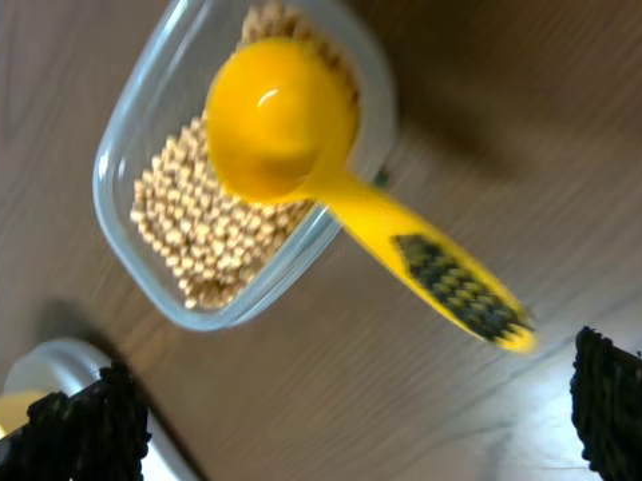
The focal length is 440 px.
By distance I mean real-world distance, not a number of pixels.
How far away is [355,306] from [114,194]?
14.3 cm

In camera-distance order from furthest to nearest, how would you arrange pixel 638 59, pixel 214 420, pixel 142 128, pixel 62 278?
pixel 62 278
pixel 214 420
pixel 142 128
pixel 638 59

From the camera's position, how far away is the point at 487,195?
0.206 m

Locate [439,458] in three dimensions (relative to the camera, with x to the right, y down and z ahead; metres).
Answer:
(0.066, 0.122, 0.239)

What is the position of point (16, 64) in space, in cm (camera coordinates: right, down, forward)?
(-25.6, -14.8, 37.4)

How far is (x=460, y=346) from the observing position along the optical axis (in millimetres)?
223

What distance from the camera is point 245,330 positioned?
0.292 meters

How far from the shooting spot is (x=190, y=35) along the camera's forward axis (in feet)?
0.644

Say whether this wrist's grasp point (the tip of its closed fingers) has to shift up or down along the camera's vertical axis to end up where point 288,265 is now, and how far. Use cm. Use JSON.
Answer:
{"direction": "up", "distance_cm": 2.4}

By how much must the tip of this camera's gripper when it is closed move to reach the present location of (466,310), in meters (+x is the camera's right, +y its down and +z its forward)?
(0.043, -0.012, 0.044)

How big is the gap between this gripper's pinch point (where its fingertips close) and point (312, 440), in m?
0.207

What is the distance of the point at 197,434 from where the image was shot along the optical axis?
1.080 ft

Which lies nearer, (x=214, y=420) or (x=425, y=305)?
(x=425, y=305)

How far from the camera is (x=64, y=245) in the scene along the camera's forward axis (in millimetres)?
375

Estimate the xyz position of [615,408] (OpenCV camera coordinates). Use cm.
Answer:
(5.1, 2.9, 7.2)

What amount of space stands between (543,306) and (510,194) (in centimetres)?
5.6

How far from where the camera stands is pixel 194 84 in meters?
0.214

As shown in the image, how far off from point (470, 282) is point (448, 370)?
108 mm

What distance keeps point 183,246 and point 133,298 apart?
0.143 meters

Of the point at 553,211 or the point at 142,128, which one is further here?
the point at 142,128

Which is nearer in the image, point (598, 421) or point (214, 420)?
point (598, 421)

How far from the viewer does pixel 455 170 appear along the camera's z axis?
0.695 ft

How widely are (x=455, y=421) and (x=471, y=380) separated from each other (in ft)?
0.088

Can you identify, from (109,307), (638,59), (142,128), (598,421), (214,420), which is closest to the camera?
(598,421)

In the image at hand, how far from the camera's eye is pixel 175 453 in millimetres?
333

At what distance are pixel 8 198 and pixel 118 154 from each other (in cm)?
25.9

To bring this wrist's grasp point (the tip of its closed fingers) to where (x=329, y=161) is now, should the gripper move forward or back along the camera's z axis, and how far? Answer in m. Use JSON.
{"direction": "forward", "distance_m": 0.067}
